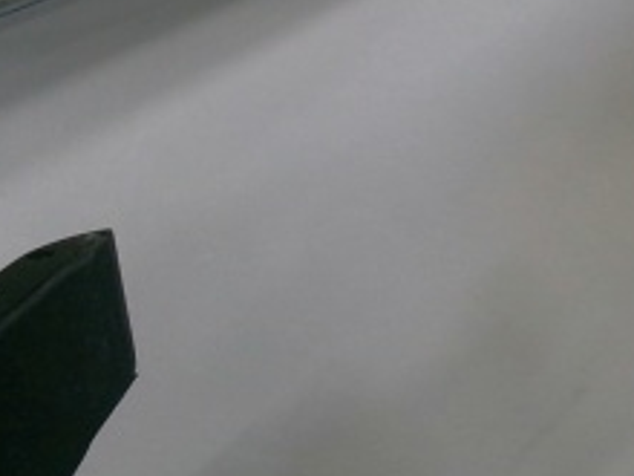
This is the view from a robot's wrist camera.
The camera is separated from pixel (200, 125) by 192 millimeters.
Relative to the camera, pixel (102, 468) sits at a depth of 133 millimeters.
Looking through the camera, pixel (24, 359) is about 73 millimeters away.
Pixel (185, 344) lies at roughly 150 millimeters from the camera.
